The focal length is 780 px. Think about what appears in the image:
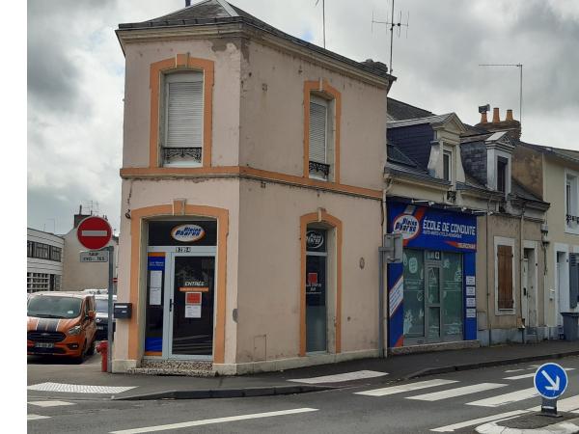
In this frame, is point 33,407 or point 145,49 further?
point 145,49

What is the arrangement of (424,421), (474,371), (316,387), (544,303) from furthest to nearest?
(544,303)
(474,371)
(316,387)
(424,421)

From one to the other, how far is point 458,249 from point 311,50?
7836 millimetres

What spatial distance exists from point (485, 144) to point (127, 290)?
500 inches

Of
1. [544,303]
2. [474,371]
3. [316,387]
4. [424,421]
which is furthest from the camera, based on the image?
[544,303]

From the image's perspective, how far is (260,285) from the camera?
48.8ft

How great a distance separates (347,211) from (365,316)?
244 centimetres

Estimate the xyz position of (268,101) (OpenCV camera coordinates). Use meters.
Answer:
(-0.41, -2.26, 15.33)

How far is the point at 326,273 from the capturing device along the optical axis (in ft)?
55.2

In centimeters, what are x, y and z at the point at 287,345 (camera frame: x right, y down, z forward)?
(-5, 253, 1537)

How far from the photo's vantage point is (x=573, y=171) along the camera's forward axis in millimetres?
27557

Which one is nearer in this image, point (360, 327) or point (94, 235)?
point (94, 235)

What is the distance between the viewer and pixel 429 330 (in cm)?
2006

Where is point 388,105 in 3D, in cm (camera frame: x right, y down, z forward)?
(322, -363, 2537)

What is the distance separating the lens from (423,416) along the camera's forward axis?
1012cm

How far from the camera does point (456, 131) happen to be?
21152 millimetres

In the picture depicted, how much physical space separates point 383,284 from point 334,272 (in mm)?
1824

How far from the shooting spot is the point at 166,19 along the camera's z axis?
51.1ft

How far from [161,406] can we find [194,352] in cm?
369

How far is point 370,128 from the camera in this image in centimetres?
1799

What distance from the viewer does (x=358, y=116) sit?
17.6 metres

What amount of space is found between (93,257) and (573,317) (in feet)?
57.2

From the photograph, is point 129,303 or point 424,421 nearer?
point 424,421
